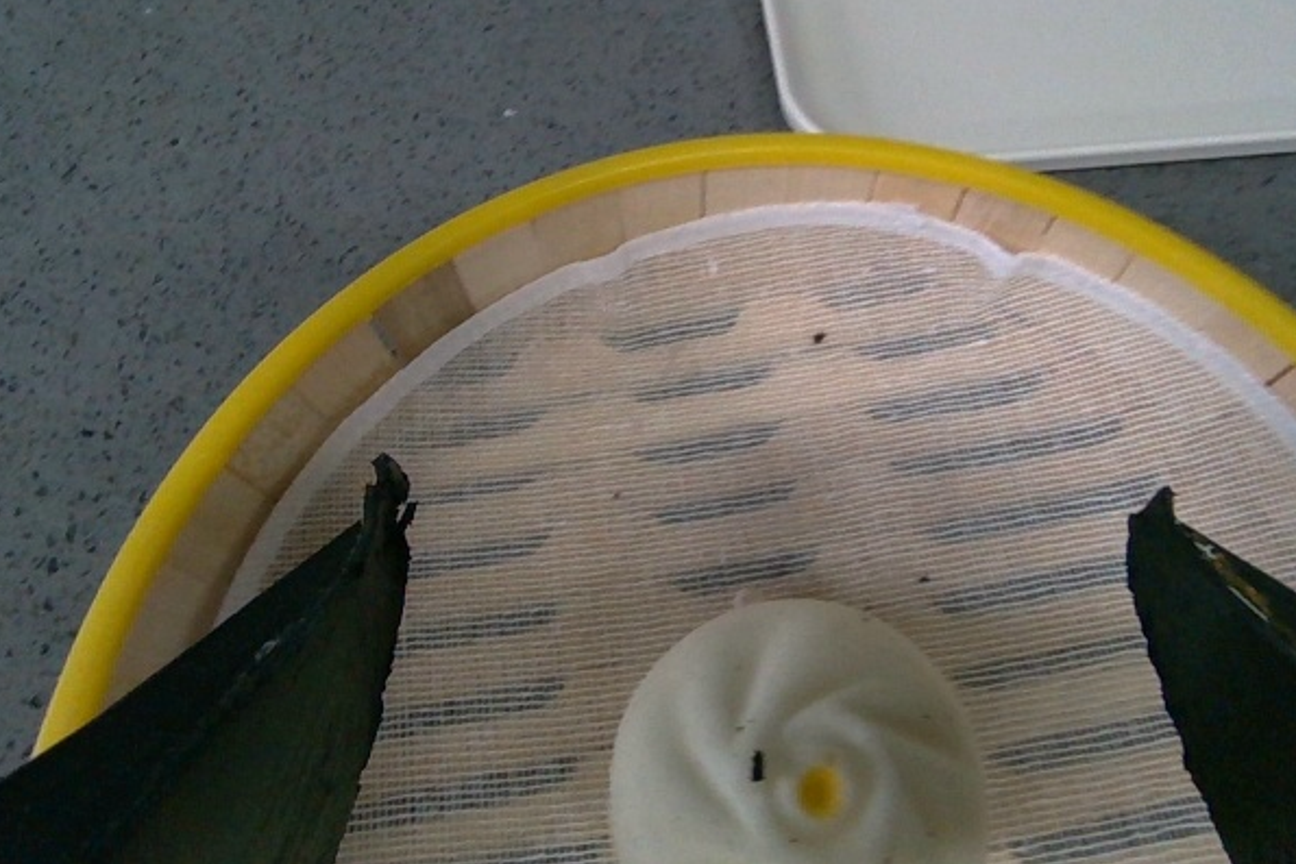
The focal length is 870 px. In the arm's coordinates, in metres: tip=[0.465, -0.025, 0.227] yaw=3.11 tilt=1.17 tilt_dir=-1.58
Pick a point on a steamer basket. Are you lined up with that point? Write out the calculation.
Steamer basket: at (885, 377)
Going straight down, the gripper lands at: (751, 636)
Offset right in the picture ≈ 0.030 m
Offset up in the picture ≈ 0.062 m
Picture right, in the arm's axes = (cos(yaw), sin(yaw)) = (cos(3.11), sin(3.11)) = (-1.000, 0.032)
Picture up, in the arm's axes = (-sin(yaw), cos(yaw)) = (-0.032, -1.000)
Move = offset right * picture right + offset up * picture up = 0.030 * (-1.000, 0.032) + 0.062 * (-0.032, -1.000) = (-0.032, -0.061) m
Target = tip + move = (0.465, -0.025) + (-0.032, -0.061) = (0.433, -0.086) m
Distance to move = sqrt((-0.032)^2 + (-0.061)^2) = 0.069 m
Lined up (within 0.02 m)? 0.069 >= 0.02, so no
